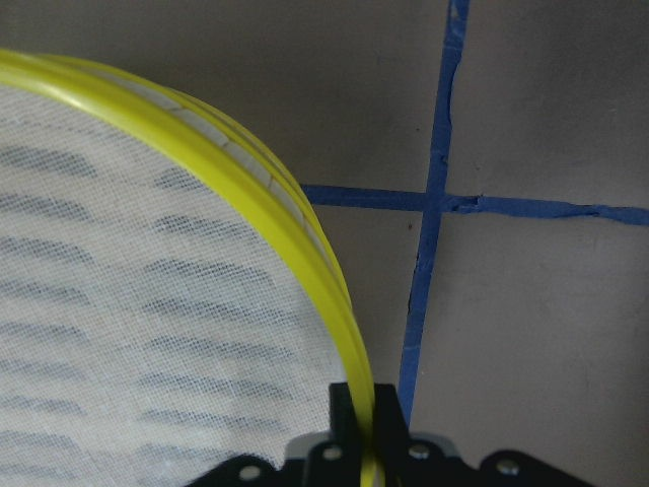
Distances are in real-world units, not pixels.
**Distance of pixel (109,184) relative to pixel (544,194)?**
around 212 millimeters

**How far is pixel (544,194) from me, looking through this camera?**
around 251 millimeters

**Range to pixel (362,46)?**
around 226 millimeters

